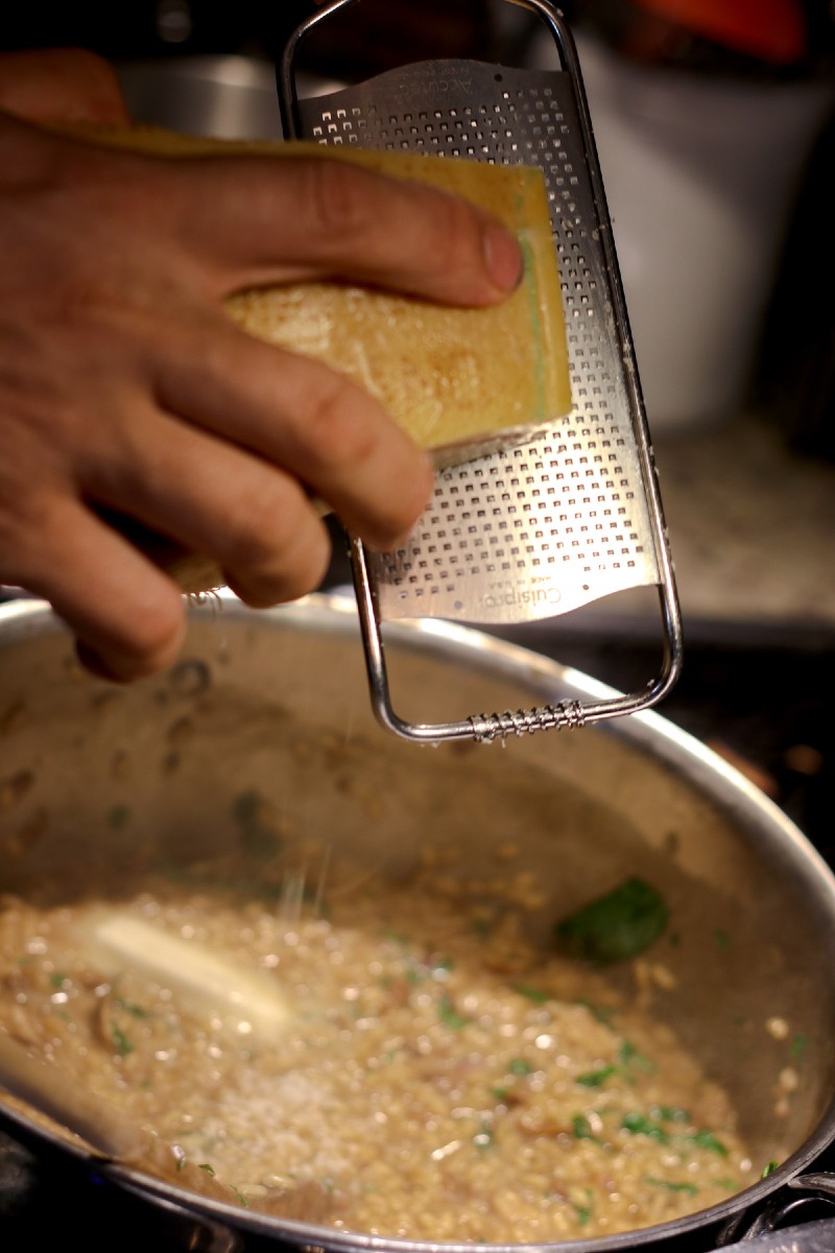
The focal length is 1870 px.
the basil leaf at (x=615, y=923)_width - 2.0 centimetres
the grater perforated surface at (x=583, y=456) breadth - 7.9 centimetres
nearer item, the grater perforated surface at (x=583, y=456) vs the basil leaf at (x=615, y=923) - the grater perforated surface
